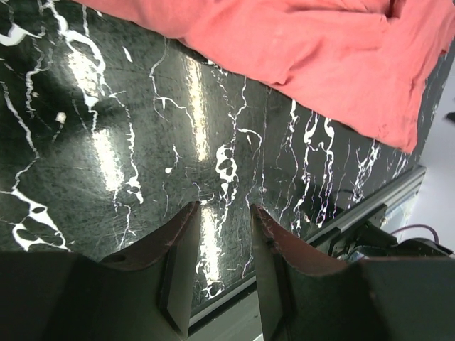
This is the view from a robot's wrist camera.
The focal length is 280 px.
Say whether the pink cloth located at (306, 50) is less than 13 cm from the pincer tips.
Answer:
No.
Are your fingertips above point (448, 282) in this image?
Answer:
Yes.
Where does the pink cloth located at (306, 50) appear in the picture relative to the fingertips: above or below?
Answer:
Above.
